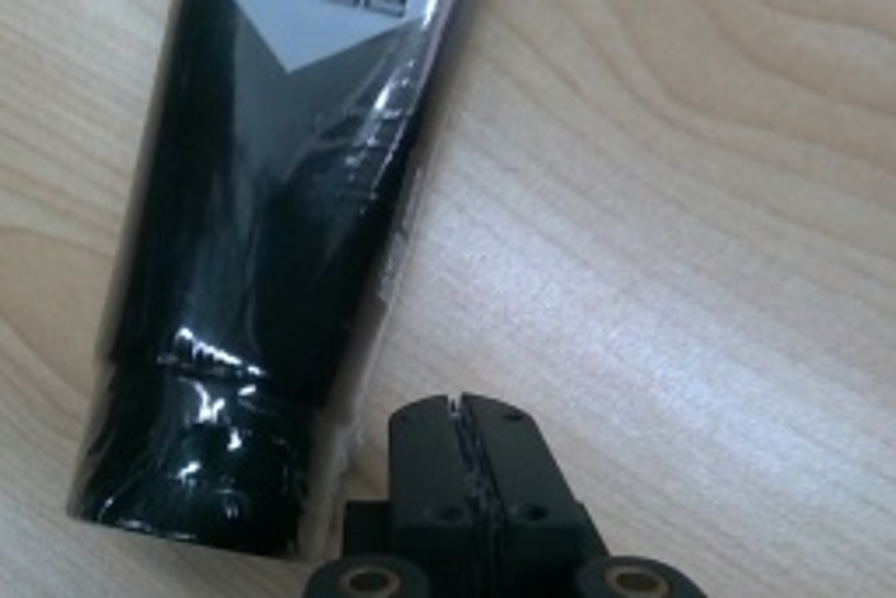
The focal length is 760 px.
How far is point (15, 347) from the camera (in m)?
0.139
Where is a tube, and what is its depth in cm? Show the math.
Position in the image: (271, 222)
Edge pixels: (126, 226), (382, 284)
Size in the image = √((382 − 126)² + (284 − 226)²) = 262 px
Actual size ≈ 4.0 cm
Depth = focal length × actual size / size in the image = 760 × 4.0 / 262 = 11.6 cm
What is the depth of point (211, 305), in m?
0.110
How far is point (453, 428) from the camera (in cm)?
9.8
